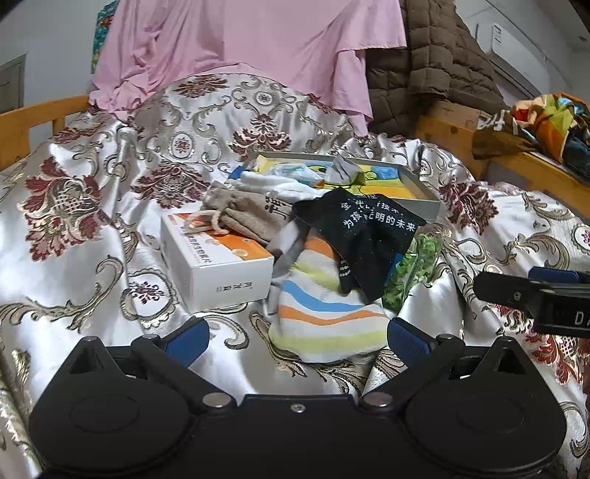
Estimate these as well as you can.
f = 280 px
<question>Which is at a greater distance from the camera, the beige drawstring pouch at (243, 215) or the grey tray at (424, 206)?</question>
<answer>the grey tray</answer>
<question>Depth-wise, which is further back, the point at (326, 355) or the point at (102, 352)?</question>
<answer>the point at (326, 355)</answer>
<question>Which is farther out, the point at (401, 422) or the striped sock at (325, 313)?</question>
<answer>the striped sock at (325, 313)</answer>
